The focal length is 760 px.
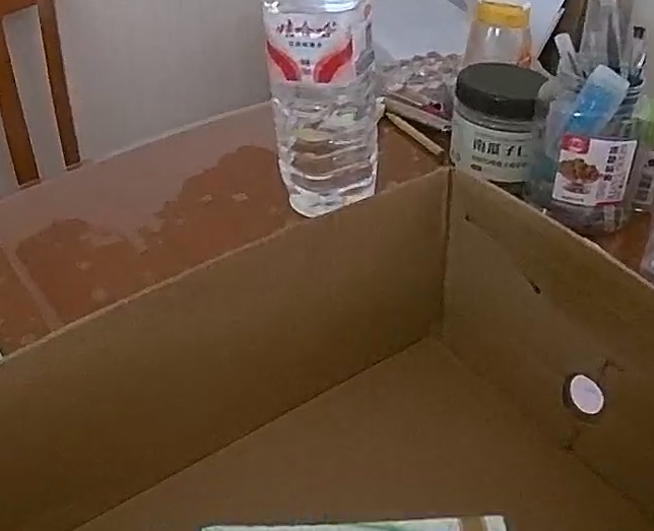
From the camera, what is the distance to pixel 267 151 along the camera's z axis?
596 mm

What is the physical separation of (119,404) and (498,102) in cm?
33.1

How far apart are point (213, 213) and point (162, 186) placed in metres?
0.06

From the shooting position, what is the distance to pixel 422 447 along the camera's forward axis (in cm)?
35.3

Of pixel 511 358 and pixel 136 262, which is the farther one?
pixel 136 262

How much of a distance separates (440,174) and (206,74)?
1.09 meters

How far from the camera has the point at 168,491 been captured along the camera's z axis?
0.33 metres

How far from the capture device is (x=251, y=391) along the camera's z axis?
34.3 centimetres

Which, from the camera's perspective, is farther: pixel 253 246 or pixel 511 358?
pixel 511 358

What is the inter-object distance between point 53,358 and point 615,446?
0.25 metres

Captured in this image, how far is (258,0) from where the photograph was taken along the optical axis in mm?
1335

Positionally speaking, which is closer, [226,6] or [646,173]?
[646,173]

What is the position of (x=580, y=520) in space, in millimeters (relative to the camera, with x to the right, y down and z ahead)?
(116, 114, 318)

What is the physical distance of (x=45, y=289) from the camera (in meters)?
0.47

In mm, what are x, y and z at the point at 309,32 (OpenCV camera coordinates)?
(-11, -138, 432)

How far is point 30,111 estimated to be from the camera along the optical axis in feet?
3.74

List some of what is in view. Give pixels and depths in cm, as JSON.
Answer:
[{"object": "box", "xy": [513, 300], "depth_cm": 35.4}, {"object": "glossy brown table", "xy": [127, 218], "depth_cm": 52.6}]

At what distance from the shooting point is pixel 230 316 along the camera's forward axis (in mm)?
312
